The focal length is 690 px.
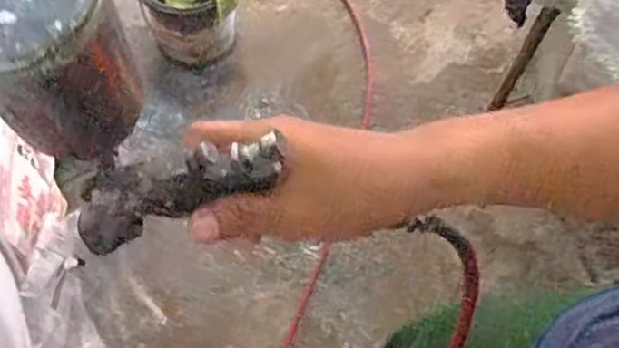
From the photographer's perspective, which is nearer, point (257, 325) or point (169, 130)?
point (257, 325)

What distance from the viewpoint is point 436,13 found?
70.23 inches

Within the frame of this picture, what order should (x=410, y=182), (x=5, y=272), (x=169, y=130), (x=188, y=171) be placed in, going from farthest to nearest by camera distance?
(x=169, y=130)
(x=5, y=272)
(x=410, y=182)
(x=188, y=171)

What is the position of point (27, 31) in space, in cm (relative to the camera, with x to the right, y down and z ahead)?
(-11.1, -5.6, 26.0)

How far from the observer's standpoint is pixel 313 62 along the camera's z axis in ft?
5.723

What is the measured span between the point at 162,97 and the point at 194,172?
4.399 ft

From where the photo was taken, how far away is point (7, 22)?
0.261 m

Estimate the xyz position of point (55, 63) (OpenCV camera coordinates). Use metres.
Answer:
(-0.101, -0.044, 0.266)

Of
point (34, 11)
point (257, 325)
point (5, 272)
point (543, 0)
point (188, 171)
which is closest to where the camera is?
point (34, 11)

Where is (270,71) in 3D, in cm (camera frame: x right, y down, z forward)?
(-10.1, -25.6, 172.3)

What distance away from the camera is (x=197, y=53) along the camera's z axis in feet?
5.457

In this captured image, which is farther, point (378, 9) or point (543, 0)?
point (378, 9)

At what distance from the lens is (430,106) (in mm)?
1790

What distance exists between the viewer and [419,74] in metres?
1.776

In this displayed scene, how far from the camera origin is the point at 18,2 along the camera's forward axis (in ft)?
0.866

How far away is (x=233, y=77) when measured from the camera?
1.706 metres

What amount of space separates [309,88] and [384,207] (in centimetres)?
140.8

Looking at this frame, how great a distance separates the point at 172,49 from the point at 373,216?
1.372 metres

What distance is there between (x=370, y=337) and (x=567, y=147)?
3.696ft

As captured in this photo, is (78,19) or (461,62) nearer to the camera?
(78,19)

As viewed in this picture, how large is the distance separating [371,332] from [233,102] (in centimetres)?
64.6

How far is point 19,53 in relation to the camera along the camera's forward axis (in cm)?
25.8

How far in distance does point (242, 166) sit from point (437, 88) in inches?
59.17
